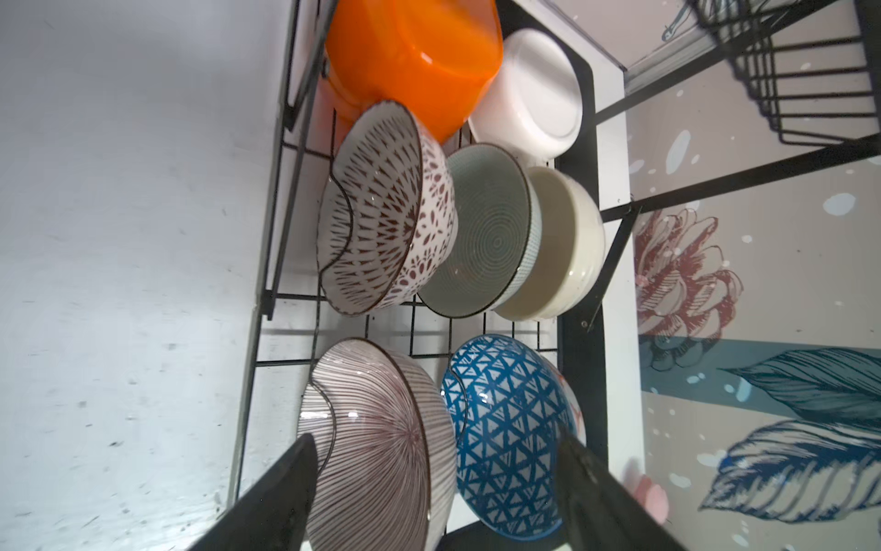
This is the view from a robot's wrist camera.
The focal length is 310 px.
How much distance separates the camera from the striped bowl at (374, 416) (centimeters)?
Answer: 20.0 cm or so.
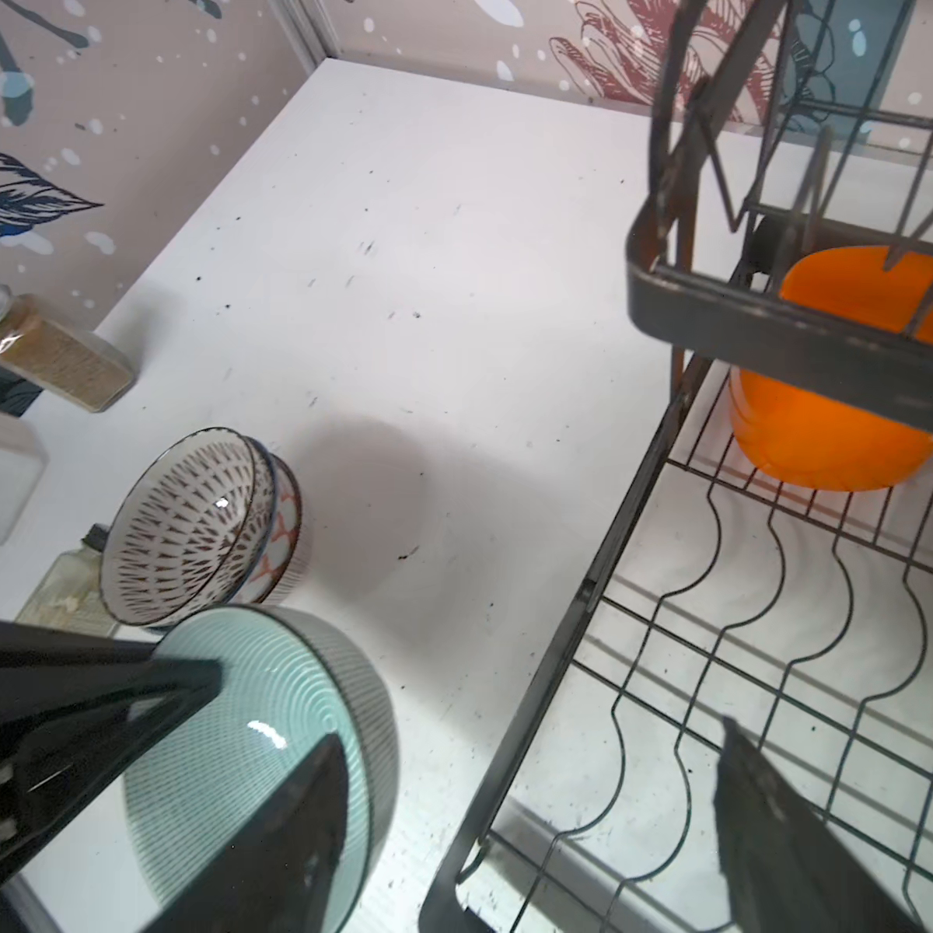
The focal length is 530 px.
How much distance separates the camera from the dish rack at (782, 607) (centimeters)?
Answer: 30.1 cm or so.
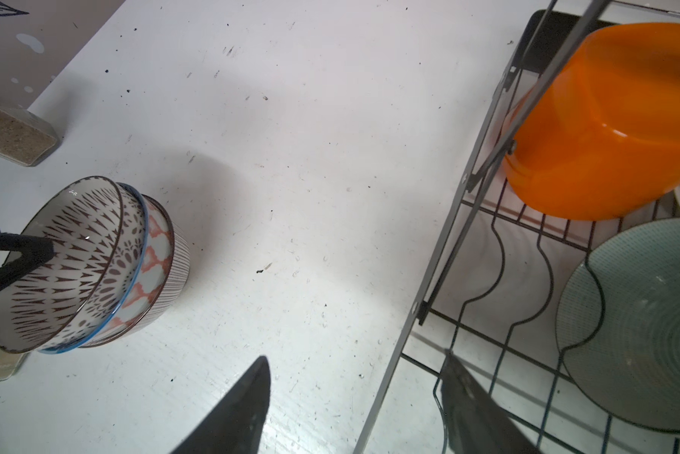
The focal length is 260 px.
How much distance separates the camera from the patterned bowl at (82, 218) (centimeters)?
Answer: 21.1 cm or so.
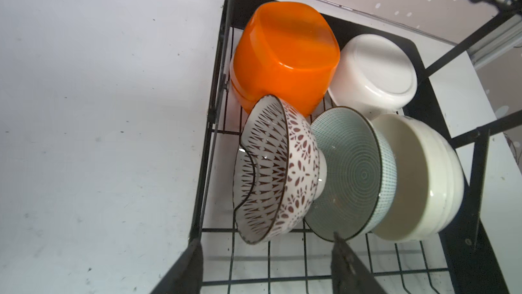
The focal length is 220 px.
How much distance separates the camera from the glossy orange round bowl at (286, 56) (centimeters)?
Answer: 19.5 cm or so.
